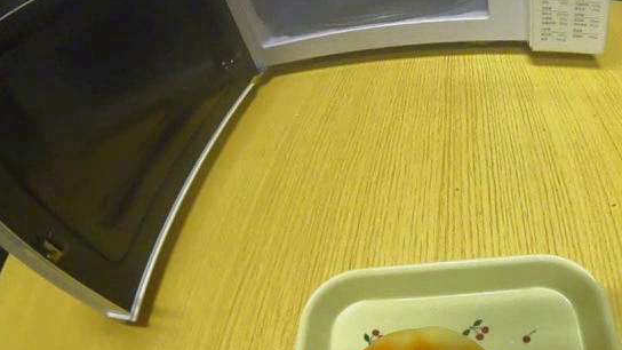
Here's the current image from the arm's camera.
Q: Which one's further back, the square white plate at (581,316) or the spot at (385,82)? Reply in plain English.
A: The more distant is the spot at (385,82).
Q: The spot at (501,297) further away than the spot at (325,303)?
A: No
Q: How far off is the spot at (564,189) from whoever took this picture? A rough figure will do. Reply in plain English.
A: I'd estimate 0.20 m.
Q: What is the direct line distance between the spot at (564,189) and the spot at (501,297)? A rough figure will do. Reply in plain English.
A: Approximately 0.10 m.
